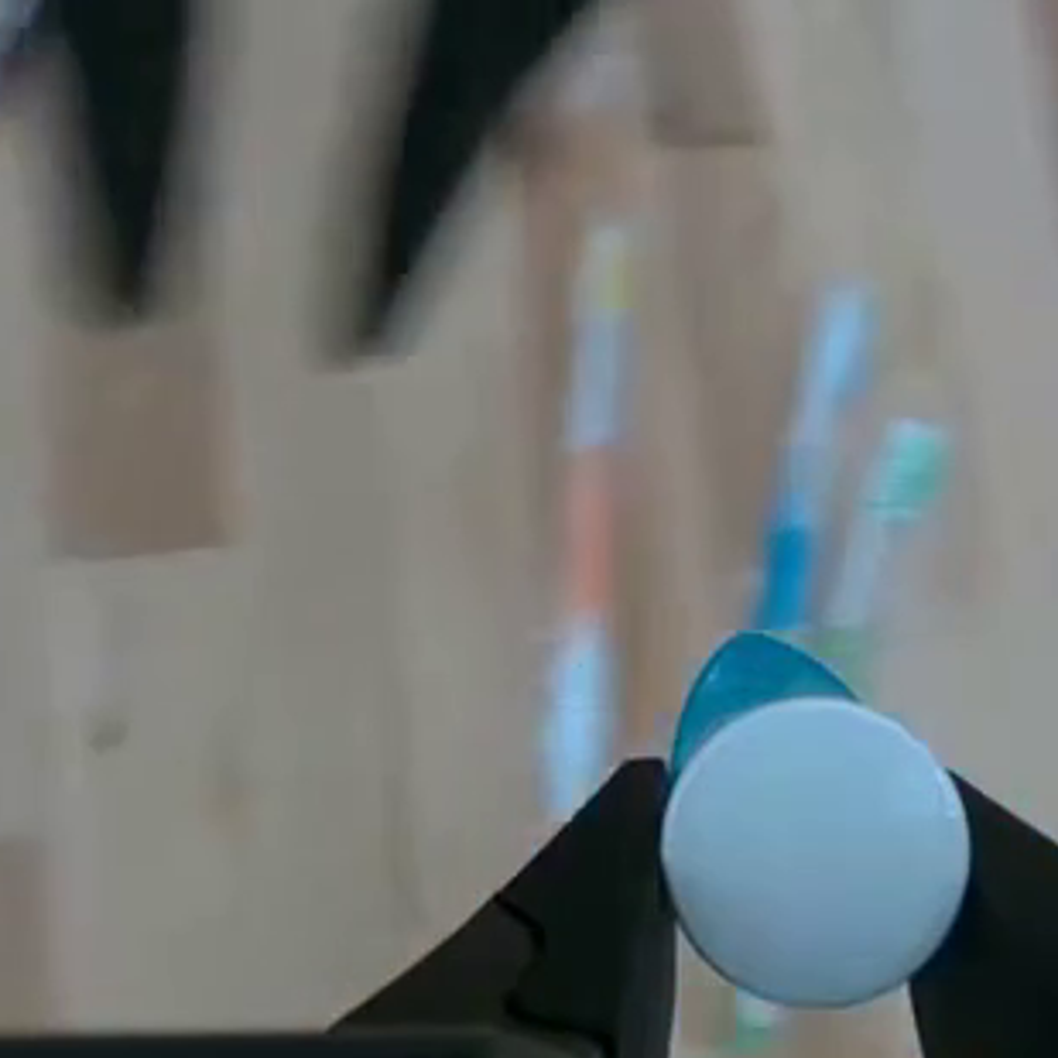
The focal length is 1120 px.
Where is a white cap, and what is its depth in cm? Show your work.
Position in the image: (813, 850)
Endpoints: (662, 852), (967, 852)
Size in pixels = 967 - 662 = 305 px
Actual size ≈ 2.3 cm
Distance from the camera = focal length × actual size / size in pixels = 1120 × 2.3 / 305 = 8.4 cm
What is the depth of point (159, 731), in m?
0.297
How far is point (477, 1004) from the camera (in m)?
0.062
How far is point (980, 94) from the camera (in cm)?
35.9
